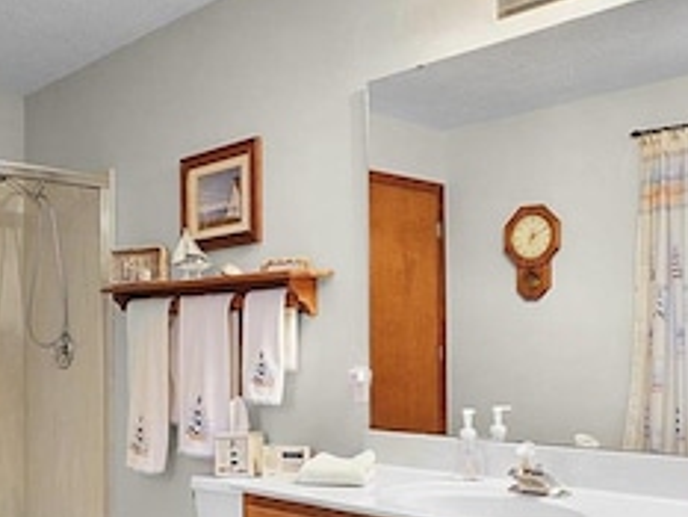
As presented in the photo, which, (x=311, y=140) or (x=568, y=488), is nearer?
(x=568, y=488)

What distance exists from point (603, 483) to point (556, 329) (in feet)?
1.31

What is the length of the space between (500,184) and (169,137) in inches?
63.0

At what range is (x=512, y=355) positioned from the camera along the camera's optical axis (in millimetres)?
2356

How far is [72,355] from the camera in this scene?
386cm

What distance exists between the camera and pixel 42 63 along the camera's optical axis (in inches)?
156

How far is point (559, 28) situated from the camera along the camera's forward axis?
2.32 m

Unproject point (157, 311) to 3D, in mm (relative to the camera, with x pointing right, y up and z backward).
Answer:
(-747, -217, -3388)

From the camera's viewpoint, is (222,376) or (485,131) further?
(222,376)

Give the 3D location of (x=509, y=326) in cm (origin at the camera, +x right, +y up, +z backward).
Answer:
(43, -19, -236)

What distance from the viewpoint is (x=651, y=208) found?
2.15 m

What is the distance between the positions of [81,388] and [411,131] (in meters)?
2.06

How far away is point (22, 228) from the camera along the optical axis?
3896mm

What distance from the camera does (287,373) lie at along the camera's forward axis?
9.55 ft

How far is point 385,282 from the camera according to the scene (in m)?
2.66

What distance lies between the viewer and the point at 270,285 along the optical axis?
2.90 metres

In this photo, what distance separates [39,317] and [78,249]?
0.38 metres

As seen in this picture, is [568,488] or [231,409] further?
[231,409]

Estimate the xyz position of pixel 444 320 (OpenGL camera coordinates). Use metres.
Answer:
(0.28, -0.19, -2.52)

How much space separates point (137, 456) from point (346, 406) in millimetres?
1101

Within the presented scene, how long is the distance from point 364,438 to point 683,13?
1417 mm
